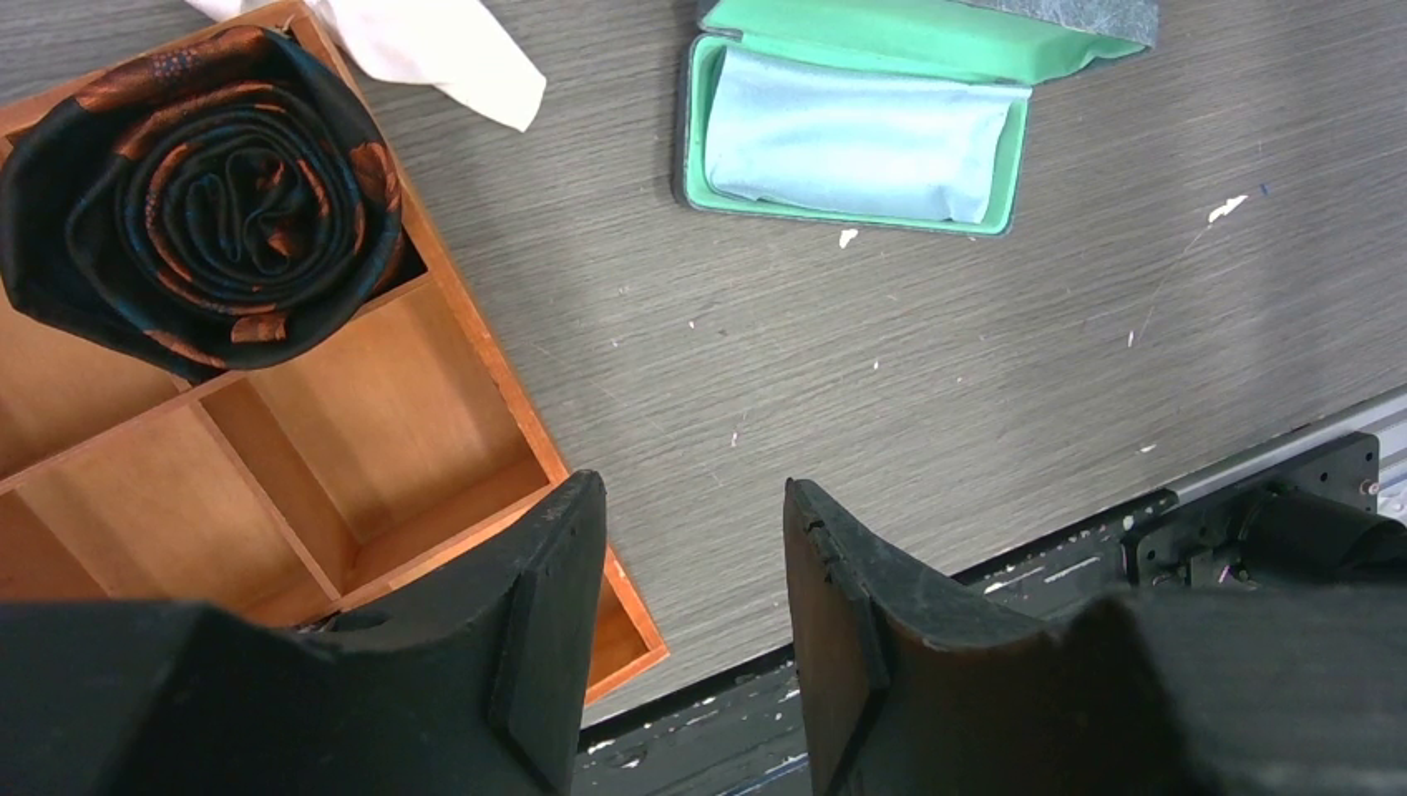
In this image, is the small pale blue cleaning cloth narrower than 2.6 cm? nope
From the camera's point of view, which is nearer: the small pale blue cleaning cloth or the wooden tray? the wooden tray
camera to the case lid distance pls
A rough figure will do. approx. 27 cm
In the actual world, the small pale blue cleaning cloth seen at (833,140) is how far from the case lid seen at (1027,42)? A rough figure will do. approx. 8 cm
